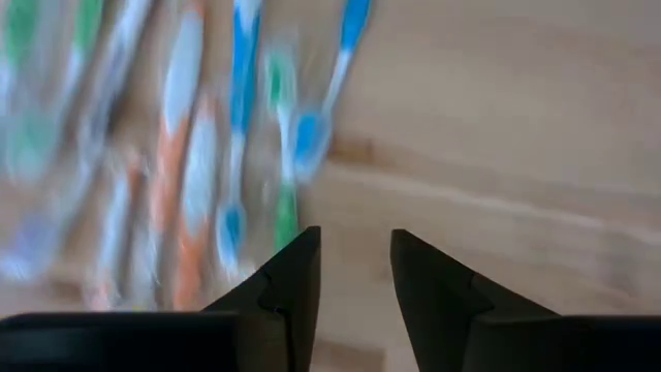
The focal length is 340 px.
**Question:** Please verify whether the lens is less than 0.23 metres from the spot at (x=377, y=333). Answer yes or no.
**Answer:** yes

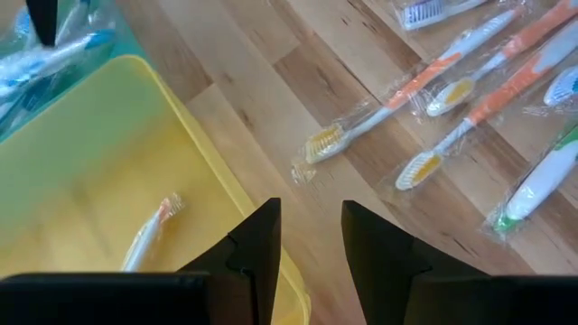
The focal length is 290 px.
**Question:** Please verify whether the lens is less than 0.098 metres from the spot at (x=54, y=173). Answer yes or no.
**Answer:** no

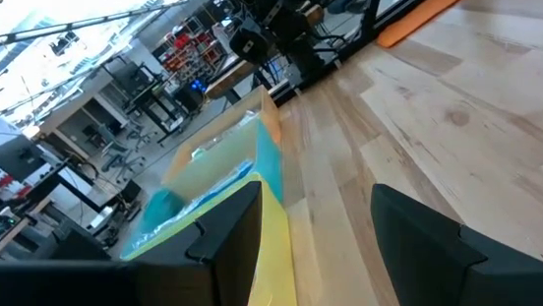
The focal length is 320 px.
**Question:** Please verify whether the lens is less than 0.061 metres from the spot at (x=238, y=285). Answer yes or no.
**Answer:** no

